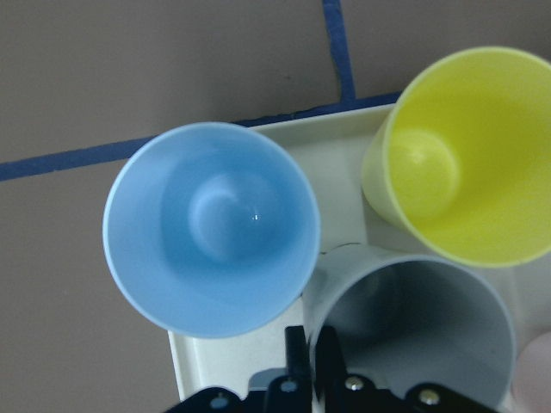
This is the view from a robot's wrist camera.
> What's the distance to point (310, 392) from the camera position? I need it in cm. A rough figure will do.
11 centimeters.
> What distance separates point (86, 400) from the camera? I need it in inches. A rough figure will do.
9 inches.
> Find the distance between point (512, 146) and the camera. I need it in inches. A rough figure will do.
7 inches.
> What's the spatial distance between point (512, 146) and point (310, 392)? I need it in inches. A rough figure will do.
6 inches.
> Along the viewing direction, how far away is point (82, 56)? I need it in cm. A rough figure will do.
23 centimeters.
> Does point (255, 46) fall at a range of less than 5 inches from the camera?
Nope.
